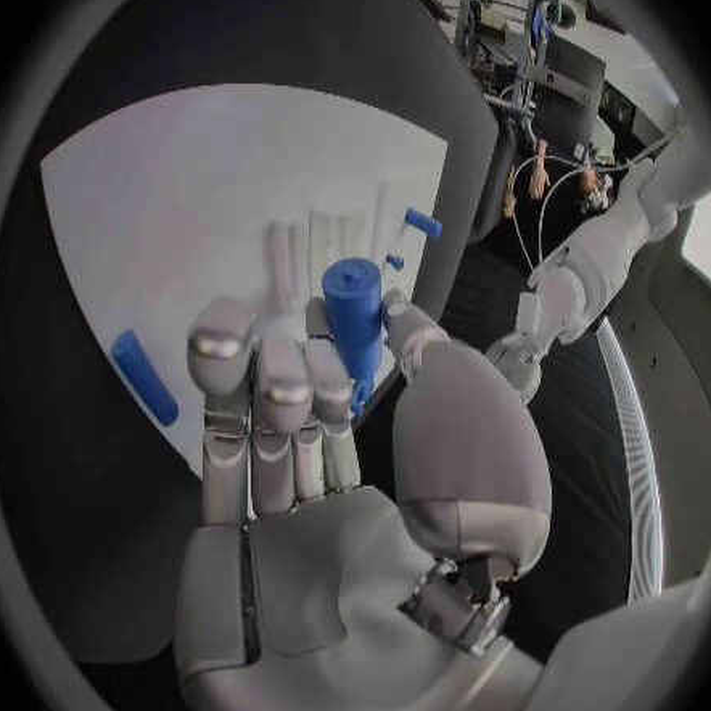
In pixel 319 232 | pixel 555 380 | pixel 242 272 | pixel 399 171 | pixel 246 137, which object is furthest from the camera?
pixel 555 380

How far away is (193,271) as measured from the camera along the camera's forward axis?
10.0 cm

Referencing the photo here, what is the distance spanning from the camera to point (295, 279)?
16.5cm

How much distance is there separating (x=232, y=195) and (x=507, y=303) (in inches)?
79.47

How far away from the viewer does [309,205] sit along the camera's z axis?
0.469ft

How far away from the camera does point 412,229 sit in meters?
0.277

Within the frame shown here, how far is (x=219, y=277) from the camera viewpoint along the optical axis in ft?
0.377

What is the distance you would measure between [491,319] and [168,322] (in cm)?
170.5

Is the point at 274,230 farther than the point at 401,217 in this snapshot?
No

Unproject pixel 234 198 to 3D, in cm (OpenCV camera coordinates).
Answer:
(-7.0, -7.2, 10.1)

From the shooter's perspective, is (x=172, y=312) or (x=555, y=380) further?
(x=555, y=380)

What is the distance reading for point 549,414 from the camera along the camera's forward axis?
972 mm

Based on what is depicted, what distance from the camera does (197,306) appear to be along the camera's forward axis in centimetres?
11.1

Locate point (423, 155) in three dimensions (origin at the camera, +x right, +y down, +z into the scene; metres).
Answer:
(0.084, -0.201, 0.219)

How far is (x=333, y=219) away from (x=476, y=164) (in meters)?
0.469

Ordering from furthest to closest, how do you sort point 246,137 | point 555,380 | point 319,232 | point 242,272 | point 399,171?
point 555,380 > point 399,171 > point 319,232 > point 242,272 > point 246,137

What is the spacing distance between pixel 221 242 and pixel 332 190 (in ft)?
0.299

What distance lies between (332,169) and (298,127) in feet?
0.131

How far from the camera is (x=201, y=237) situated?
96mm

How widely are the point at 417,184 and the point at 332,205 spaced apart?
0.146 m

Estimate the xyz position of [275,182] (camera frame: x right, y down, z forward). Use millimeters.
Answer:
(-51, -88, 116)

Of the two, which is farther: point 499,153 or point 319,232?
point 499,153

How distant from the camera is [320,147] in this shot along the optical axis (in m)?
0.126
